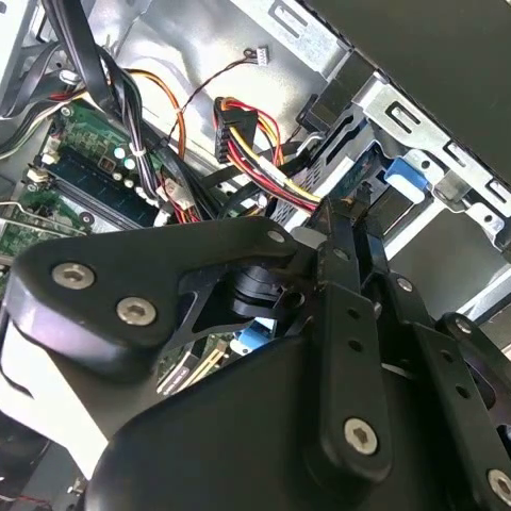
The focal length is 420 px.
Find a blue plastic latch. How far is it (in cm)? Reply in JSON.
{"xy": [402, 176], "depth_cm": 15.7}
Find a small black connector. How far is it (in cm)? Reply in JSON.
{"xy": [235, 117], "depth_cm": 16.7}
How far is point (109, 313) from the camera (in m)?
0.07
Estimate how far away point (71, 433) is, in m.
0.06
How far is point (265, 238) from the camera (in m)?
0.11
